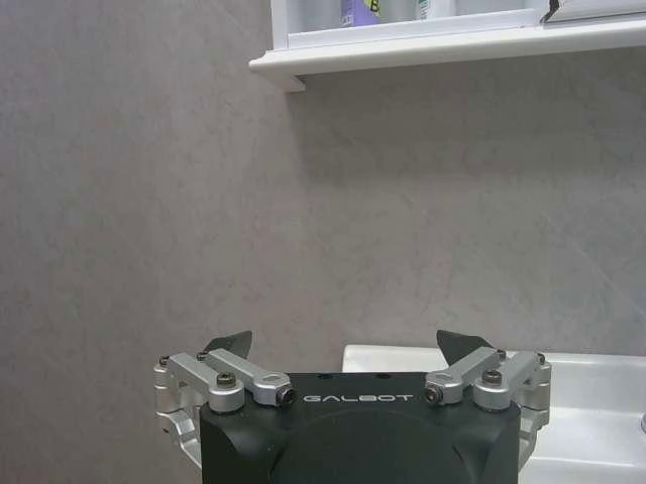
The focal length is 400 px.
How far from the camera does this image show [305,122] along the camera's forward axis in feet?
1.743

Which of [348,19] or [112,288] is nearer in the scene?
[348,19]

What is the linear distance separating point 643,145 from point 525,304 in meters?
0.233

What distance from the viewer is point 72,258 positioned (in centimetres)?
63.0

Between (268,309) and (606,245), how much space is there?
0.461 meters

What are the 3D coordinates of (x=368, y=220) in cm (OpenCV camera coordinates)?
(6.3, -3.8, 54.6)

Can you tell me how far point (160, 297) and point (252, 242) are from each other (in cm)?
18.1

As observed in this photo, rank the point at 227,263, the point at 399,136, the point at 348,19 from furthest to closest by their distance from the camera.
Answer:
the point at 227,263 > the point at 399,136 > the point at 348,19

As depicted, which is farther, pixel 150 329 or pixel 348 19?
pixel 150 329

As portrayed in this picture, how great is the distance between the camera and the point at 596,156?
0.474 metres

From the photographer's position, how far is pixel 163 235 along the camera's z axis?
599 millimetres

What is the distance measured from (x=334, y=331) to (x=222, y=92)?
37.4 centimetres

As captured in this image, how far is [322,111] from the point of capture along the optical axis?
1.721 ft

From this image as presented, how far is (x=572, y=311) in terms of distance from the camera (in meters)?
0.513

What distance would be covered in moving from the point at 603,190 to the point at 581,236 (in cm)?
6.1

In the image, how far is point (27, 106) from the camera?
58.4 cm

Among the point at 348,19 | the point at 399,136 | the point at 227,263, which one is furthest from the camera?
the point at 227,263

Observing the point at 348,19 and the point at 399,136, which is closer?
the point at 348,19

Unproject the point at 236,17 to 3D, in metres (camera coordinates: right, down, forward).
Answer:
(-0.113, -0.301, 0.513)

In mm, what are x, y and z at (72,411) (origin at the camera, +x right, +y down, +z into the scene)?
(-450, 295, 705)

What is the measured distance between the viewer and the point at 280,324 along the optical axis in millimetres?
601

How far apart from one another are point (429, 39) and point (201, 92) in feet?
1.025

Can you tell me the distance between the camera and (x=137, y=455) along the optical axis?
0.707 meters
